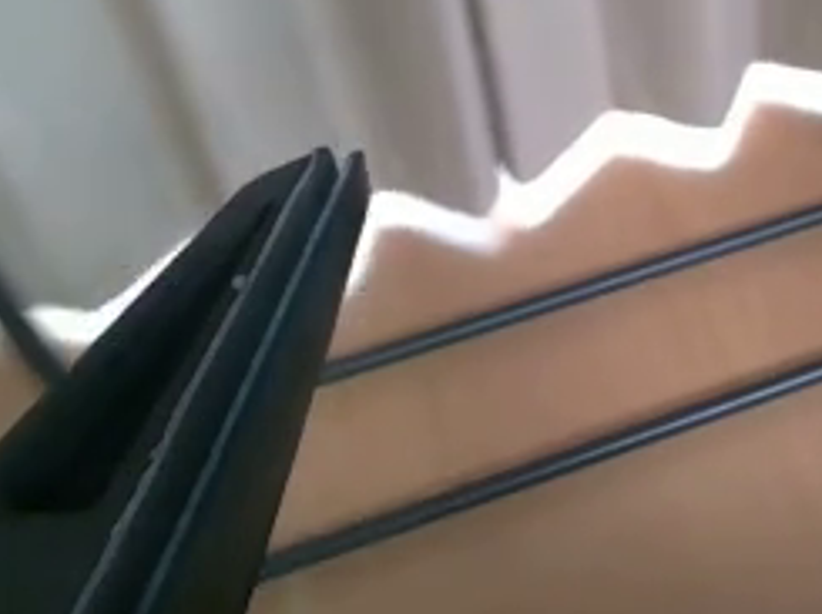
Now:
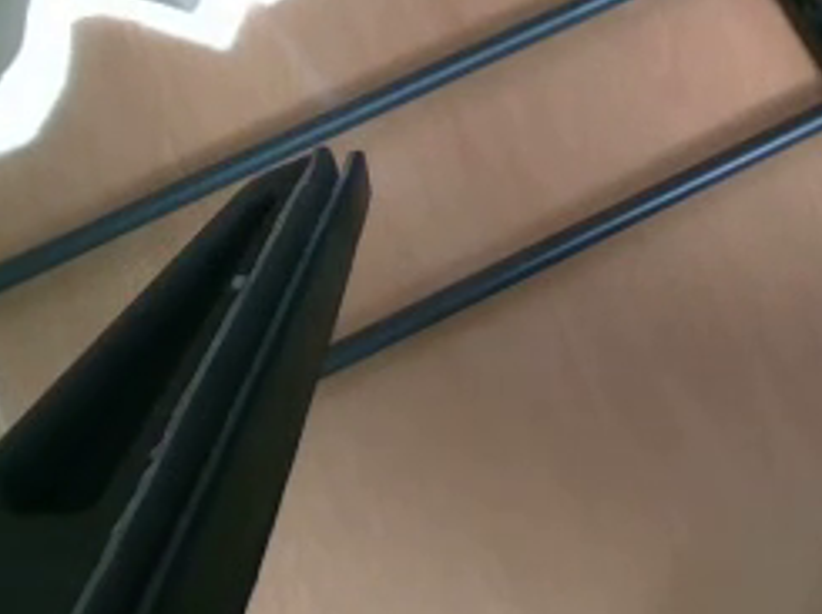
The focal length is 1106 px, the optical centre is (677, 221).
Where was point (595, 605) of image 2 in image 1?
out of view
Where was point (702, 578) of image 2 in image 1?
out of view
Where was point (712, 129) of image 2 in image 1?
out of view
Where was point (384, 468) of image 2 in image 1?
[589, 567]
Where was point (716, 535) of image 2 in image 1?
out of view
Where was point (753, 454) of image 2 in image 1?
out of view
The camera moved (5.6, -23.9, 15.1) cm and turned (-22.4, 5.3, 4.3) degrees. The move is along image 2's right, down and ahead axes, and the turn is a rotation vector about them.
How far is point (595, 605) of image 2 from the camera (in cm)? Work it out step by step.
In image 1: out of view, so can't triangulate
Estimated depth ~ 72.8 cm
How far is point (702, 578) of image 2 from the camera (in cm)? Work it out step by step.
In image 1: out of view, so can't triangulate
Estimated depth ~ 73.3 cm
